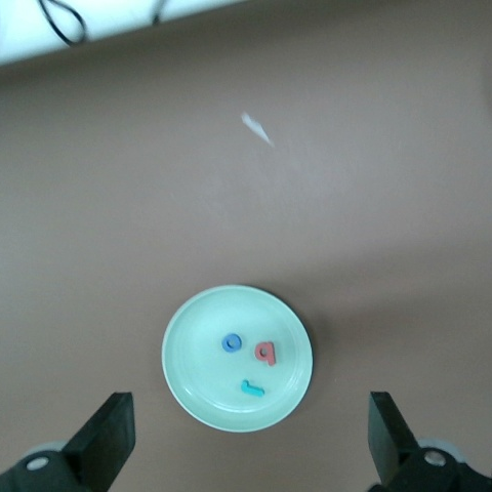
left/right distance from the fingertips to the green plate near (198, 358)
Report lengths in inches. left by 3.8 in
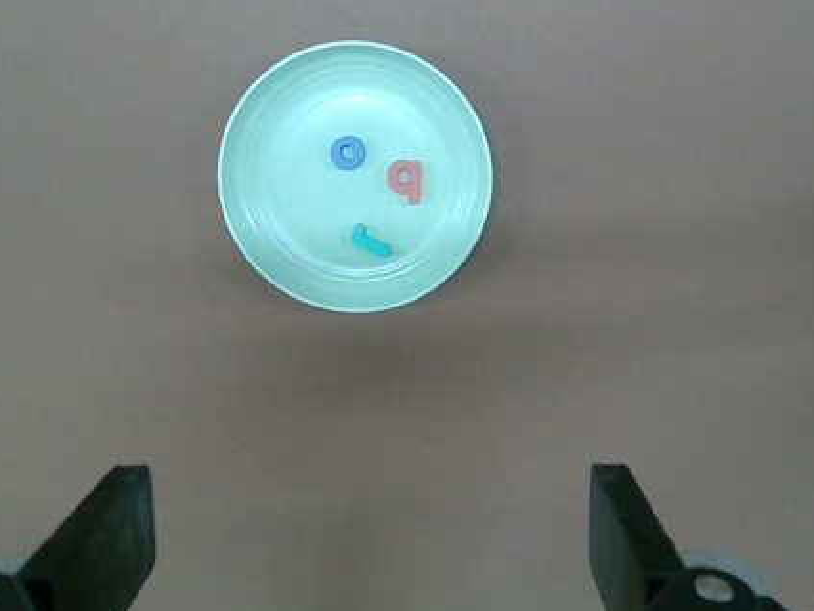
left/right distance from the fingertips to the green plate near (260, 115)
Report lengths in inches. left by 4.2 in
